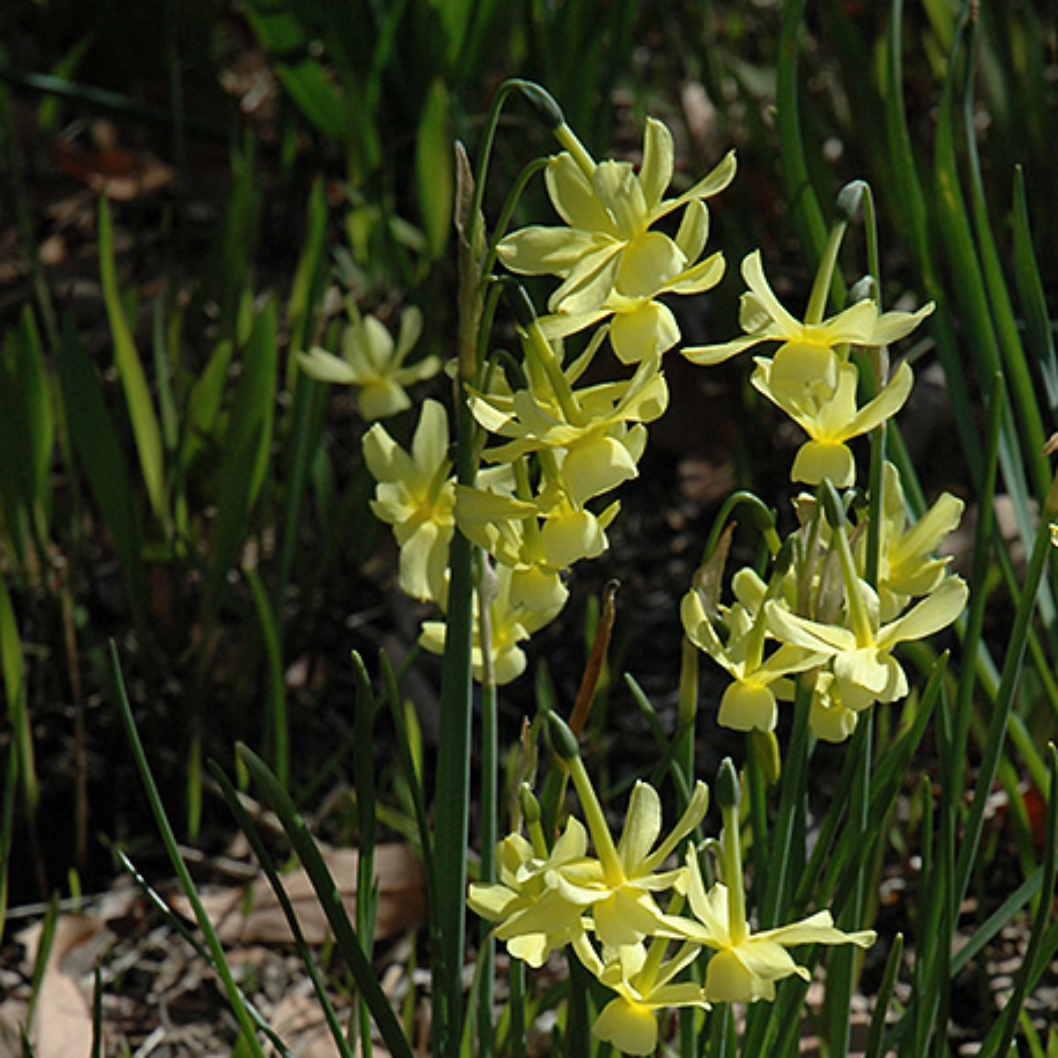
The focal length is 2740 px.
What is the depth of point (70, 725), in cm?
94.4
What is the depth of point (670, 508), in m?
1.031
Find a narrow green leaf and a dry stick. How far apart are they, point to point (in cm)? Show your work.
Narrow green leaf: pixel (130, 371), depth ≈ 90.2 cm
Dry stick: pixel (593, 660), depth ≈ 55.6 cm
Offset across the image ≈ 19.7 cm
Depth offset = 90.2 - 55.6 = 34.6 cm
Total distance = sqrt(offset across the image^2 + depth offset^2) = sqrt(19.7^2 + 34.6^2) = 39.8 cm
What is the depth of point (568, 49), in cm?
99.1
